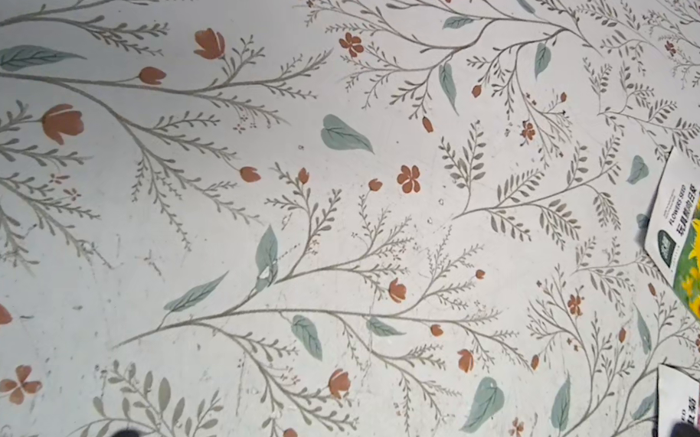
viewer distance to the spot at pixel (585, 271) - 35 cm.
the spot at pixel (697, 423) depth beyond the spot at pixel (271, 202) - 10 cm.
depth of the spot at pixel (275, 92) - 27 cm.
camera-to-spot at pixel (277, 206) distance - 26 cm.
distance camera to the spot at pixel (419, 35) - 32 cm.
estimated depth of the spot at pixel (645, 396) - 35 cm.
